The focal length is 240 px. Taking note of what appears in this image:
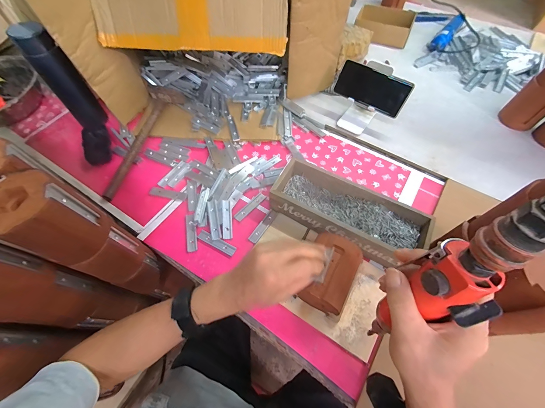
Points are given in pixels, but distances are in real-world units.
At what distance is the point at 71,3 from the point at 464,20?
43.31 inches

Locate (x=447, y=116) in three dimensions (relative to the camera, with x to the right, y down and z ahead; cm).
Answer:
(45.0, -22.4, 62.1)

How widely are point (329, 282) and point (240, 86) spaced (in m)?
0.579

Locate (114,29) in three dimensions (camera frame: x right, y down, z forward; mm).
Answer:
(-322, -356, 493)

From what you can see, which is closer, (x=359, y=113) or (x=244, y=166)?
(x=244, y=166)

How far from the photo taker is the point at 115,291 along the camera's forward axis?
1.314 ft

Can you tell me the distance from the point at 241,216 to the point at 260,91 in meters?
0.356

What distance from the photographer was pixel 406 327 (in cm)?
19.9

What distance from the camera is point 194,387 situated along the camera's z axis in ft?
1.384

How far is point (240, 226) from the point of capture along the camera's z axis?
1.553 feet

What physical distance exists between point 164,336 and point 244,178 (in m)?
0.326

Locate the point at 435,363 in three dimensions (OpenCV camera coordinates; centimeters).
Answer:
(13.0, 12.8, 19.3)

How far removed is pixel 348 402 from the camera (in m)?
0.347

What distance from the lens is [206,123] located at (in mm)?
607

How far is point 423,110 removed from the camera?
63.7cm

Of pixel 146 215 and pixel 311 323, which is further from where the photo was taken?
pixel 146 215

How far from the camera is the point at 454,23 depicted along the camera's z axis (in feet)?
2.596

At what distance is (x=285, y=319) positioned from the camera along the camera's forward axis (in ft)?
1.307

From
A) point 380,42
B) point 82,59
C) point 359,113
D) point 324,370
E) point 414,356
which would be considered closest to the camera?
point 414,356

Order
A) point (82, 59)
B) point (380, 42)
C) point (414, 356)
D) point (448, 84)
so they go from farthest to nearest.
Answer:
point (380, 42), point (448, 84), point (82, 59), point (414, 356)

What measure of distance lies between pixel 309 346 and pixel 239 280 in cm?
18.4

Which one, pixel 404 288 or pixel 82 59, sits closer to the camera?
pixel 404 288

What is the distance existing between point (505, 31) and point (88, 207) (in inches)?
50.51
